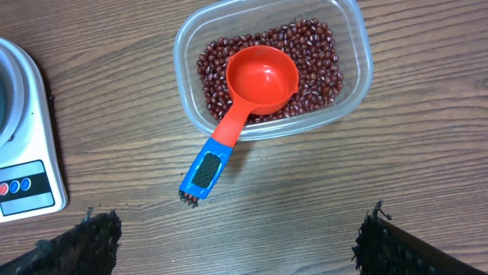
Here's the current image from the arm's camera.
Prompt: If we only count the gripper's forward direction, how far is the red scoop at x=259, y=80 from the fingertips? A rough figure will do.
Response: 17 centimeters.

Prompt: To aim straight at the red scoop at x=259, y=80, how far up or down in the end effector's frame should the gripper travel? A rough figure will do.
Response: Up 2 centimeters.

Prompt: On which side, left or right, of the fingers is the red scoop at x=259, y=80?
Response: Right.

